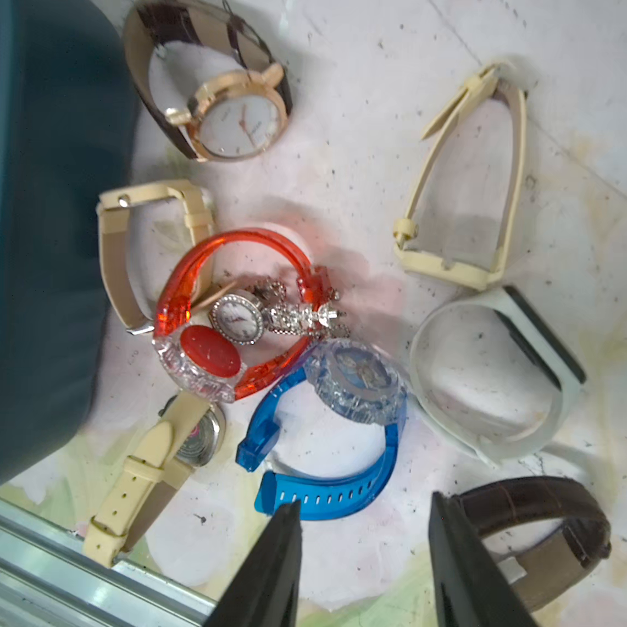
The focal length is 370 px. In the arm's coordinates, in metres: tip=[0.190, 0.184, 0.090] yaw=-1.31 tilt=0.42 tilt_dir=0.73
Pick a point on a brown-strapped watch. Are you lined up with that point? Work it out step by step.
Brown-strapped watch: at (233, 118)
Going straight down, the gripper lands at: (392, 427)
Offset right in the picture ≈ -0.062 m
Offset up in the picture ≈ 0.115 m
Picture right, in the arm's axes = (cos(yaw), sin(yaw)) = (cos(-1.31), sin(-1.31)) = (0.258, -0.966)
Picture up, in the arm's axes = (-sin(yaw), cos(yaw)) = (0.966, 0.258)
Move = offset right * picture right + offset up * picture up = -0.062 * (0.258, -0.966) + 0.115 * (0.966, 0.258) = (0.095, 0.090) m
Goal = tip + move = (0.190, 0.184) + (0.095, 0.090) = (0.285, 0.274) m
Distance to move = sqrt(0.095^2 + 0.090^2) = 0.131 m
Lined up (within 0.02 m)? 0.131 >= 0.02, so no
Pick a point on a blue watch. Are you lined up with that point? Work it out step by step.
Blue watch: at (354, 377)
Going straight down, the gripper lands at: (392, 427)
Offset right in the picture ≈ -0.015 m
Offset up in the picture ≈ 0.022 m
Picture right, in the arm's axes = (cos(yaw), sin(yaw)) = (cos(-1.31), sin(-1.31)) = (0.258, -0.966)
Picture up, in the arm's axes = (-sin(yaw), cos(yaw)) = (0.966, 0.258)
Move = offset right * picture right + offset up * picture up = -0.015 * (0.258, -0.966) + 0.022 * (0.966, 0.258) = (0.017, 0.020) m
Goal = tip + move = (0.190, 0.184) + (0.017, 0.020) = (0.207, 0.204) m
Distance to move = sqrt(0.017^2 + 0.020^2) = 0.026 m
Lined up (within 0.02 m)? 0.026 >= 0.02, so no
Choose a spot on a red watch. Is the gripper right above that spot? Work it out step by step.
Red watch: at (175, 312)
Going straight down, the gripper lands at: (392, 427)
Offset right in the picture ≈ -0.095 m
Offset up in the picture ≈ 0.043 m
Picture right, in the arm's axes = (cos(yaw), sin(yaw)) = (cos(-1.31), sin(-1.31)) = (0.258, -0.966)
Picture up, in the arm's axes = (-sin(yaw), cos(yaw)) = (0.966, 0.258)
Move = offset right * picture right + offset up * picture up = -0.095 * (0.258, -0.966) + 0.043 * (0.966, 0.258) = (0.017, 0.103) m
Goal = tip + move = (0.190, 0.184) + (0.017, 0.103) = (0.207, 0.287) m
Distance to move = sqrt(0.017^2 + 0.103^2) = 0.104 m
Lined up (within 0.02 m)? 0.104 >= 0.02, so no
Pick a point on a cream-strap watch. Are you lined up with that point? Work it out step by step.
Cream-strap watch: at (486, 86)
Going straight down, the gripper lands at: (392, 427)
Offset right in the picture ≈ 0.033 m
Offset up in the picture ≈ 0.123 m
Picture right, in the arm's axes = (cos(yaw), sin(yaw)) = (cos(-1.31), sin(-1.31)) = (0.258, -0.966)
Picture up, in the arm's axes = (-sin(yaw), cos(yaw)) = (0.966, 0.258)
Move = offset right * picture right + offset up * picture up = 0.033 * (0.258, -0.966) + 0.123 * (0.966, 0.258) = (0.127, 0.000) m
Goal = tip + move = (0.190, 0.184) + (0.127, 0.000) = (0.317, 0.184) m
Distance to move = sqrt(0.127^2 + 0.000^2) = 0.127 m
Lined up (within 0.02 m)? 0.127 >= 0.02, so no
